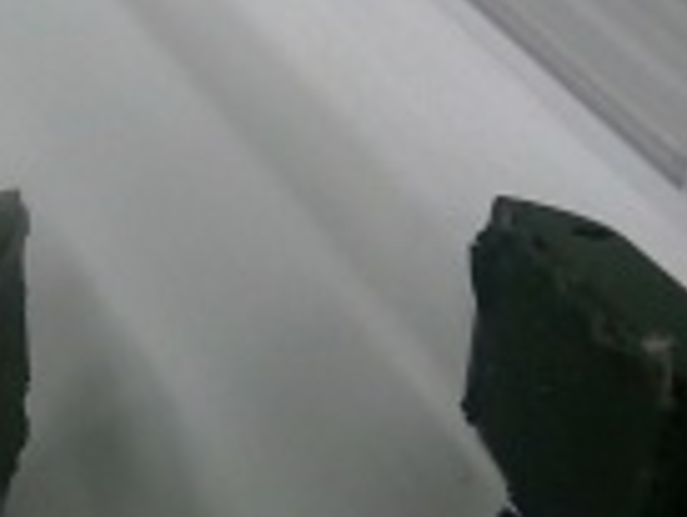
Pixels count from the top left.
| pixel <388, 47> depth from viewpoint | 0.145 metres |
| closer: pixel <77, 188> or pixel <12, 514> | pixel <12, 514> |
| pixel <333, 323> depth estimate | 0.122 metres |
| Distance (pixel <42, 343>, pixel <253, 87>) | 0.044 metres |
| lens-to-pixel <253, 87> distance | 0.138 metres |
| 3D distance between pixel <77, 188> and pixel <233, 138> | 0.020 metres |
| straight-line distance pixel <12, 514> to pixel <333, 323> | 0.040 metres |
